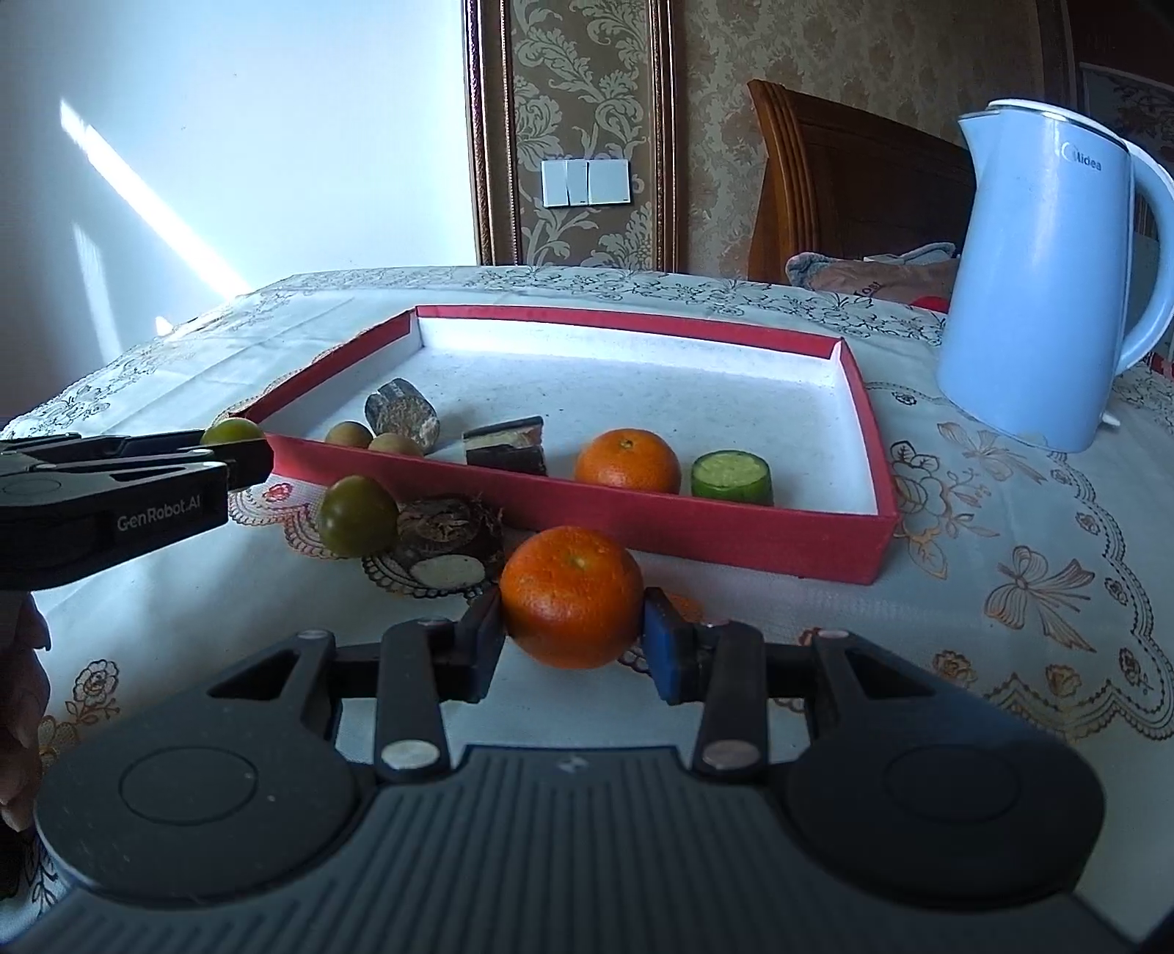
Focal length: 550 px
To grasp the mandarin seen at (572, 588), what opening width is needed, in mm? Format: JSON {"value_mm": 35}
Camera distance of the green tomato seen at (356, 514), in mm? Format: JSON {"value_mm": 204}
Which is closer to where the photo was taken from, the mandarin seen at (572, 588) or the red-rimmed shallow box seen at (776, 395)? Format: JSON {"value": "mandarin"}
